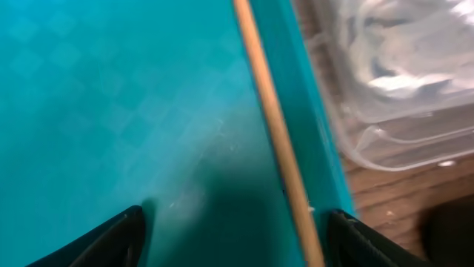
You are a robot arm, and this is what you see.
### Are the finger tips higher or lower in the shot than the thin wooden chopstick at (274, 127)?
lower

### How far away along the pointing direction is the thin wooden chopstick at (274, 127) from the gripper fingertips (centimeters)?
3.0 centimeters

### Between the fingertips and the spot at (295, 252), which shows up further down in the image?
the spot at (295, 252)

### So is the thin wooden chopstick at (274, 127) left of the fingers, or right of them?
right

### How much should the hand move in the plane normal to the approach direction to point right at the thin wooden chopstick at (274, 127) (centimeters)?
right 1.8 centimeters, up 2.6 centimeters

